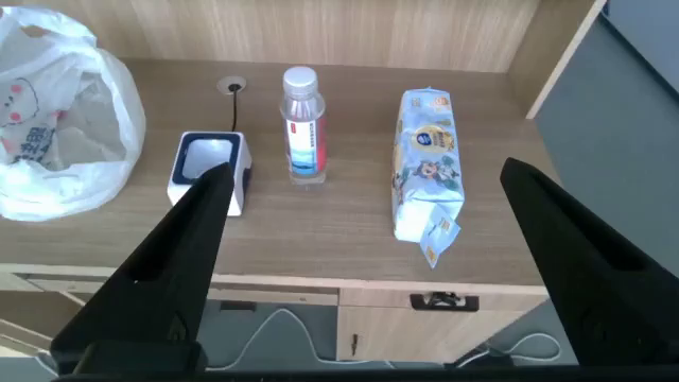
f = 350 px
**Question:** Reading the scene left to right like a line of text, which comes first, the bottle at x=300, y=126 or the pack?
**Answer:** the bottle

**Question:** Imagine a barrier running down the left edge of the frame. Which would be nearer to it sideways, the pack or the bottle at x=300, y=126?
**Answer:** the bottle

